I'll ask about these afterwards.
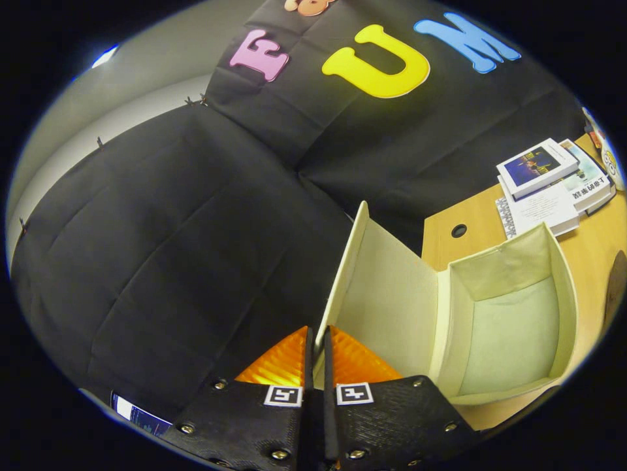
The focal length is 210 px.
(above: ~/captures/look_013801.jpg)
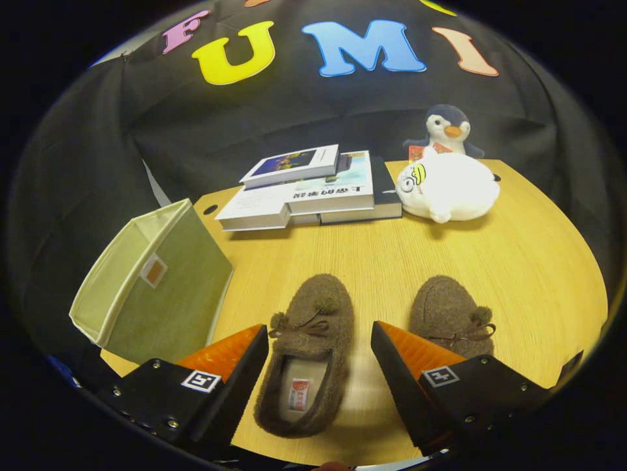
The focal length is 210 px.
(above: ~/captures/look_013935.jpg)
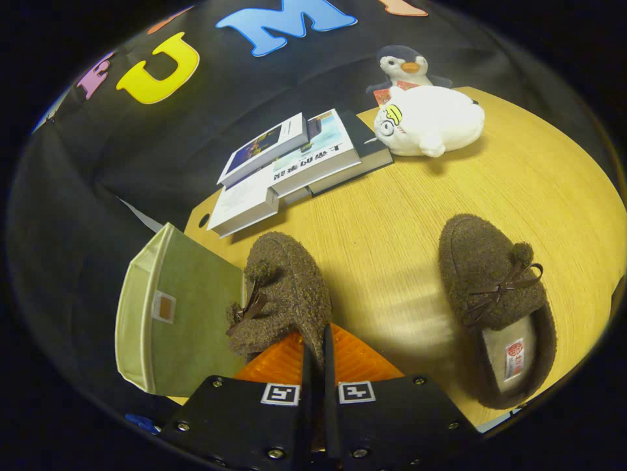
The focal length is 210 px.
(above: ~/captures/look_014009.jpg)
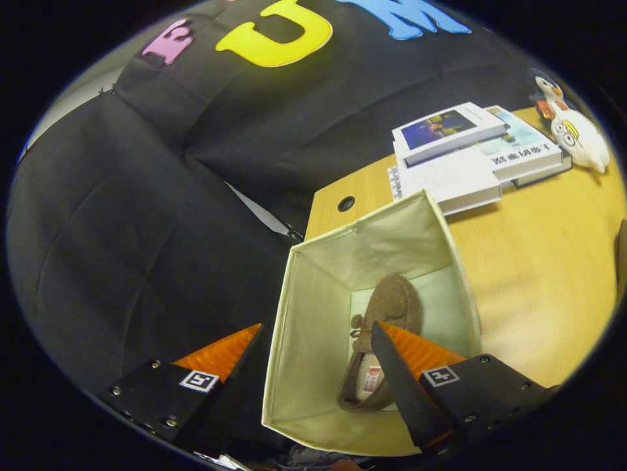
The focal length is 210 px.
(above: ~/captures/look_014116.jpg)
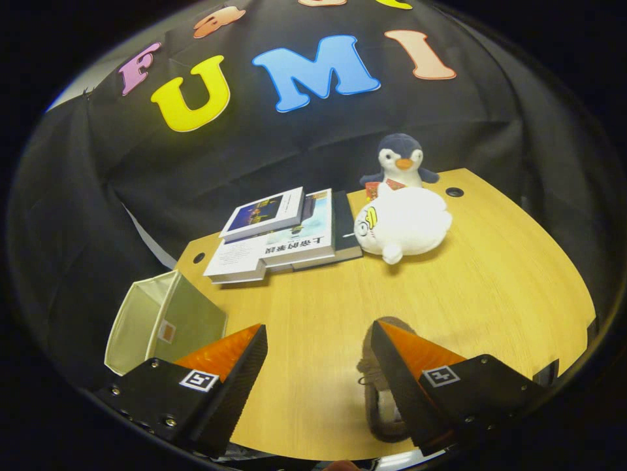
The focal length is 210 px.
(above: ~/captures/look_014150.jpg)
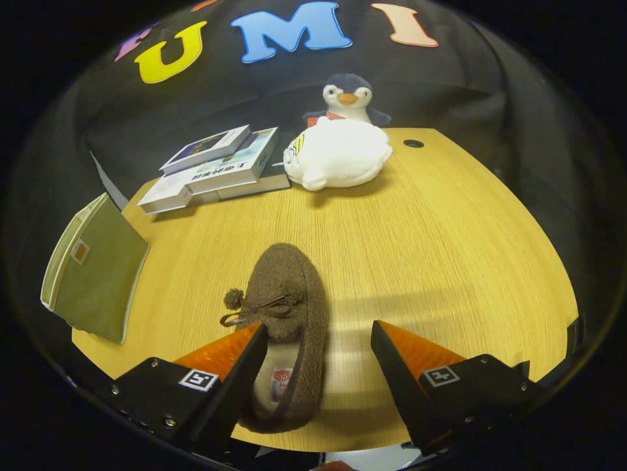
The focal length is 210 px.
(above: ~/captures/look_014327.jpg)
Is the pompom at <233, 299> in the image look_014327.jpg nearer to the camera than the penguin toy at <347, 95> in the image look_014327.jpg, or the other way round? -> The pompom
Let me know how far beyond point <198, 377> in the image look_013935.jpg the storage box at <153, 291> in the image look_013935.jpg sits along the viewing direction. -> 13.8 centimetres
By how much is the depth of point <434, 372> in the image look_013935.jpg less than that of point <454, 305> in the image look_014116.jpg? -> 17.0 centimetres
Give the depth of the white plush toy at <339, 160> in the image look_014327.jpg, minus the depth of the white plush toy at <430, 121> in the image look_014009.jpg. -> 8.4 centimetres
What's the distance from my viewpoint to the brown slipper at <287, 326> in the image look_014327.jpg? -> 17.4 centimetres
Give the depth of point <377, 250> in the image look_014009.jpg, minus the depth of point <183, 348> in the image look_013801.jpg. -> -16.1 centimetres
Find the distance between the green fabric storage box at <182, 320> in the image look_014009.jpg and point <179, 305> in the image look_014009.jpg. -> 2.3 centimetres
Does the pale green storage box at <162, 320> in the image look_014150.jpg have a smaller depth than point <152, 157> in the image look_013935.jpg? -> Yes
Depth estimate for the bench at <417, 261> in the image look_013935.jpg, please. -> 29.6 centimetres
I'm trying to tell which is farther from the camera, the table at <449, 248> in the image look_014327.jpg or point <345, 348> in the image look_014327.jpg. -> The table at <449, 248> in the image look_014327.jpg
